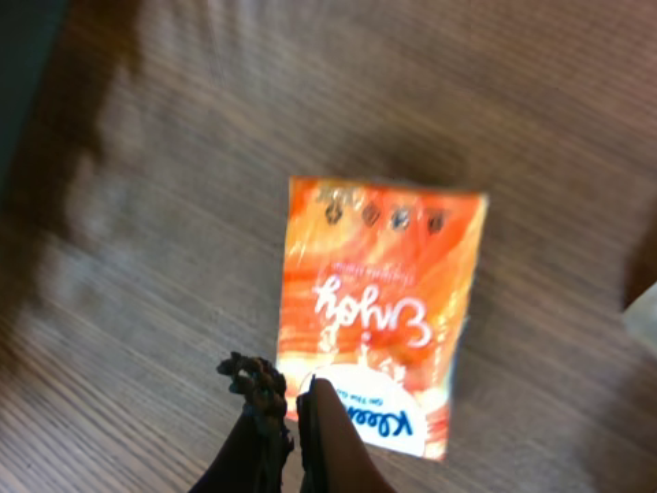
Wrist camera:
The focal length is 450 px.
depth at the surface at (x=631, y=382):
14 centimeters
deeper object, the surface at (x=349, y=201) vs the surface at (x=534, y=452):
the surface at (x=534, y=452)
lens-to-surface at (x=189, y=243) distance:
16 centimeters
